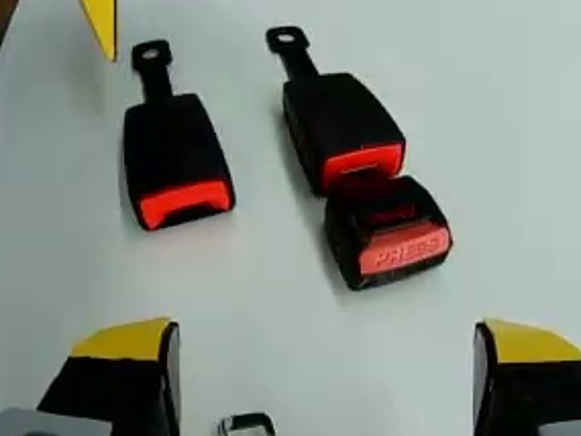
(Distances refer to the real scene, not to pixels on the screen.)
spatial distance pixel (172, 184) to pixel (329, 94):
102 millimeters
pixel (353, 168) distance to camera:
218 millimeters
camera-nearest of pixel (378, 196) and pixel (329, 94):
Pixel (378, 196)
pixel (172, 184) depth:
198 millimeters
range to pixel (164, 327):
102 millimeters
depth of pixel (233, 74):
282 millimeters
